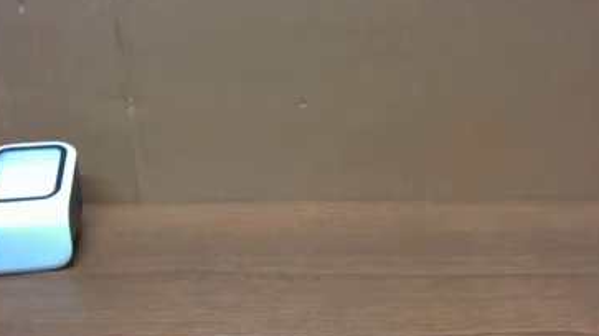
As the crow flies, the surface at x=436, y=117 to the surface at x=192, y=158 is 11.4 inches.
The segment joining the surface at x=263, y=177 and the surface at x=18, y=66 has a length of 11.7 inches.
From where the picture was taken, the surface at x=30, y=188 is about 19.6 inches away.
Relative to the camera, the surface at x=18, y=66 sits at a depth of 23.2 inches.
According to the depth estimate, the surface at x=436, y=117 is 24.7 inches from the camera.
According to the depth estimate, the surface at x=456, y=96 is 24.4 inches from the camera.
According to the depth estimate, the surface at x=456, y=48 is 23.6 inches from the camera.
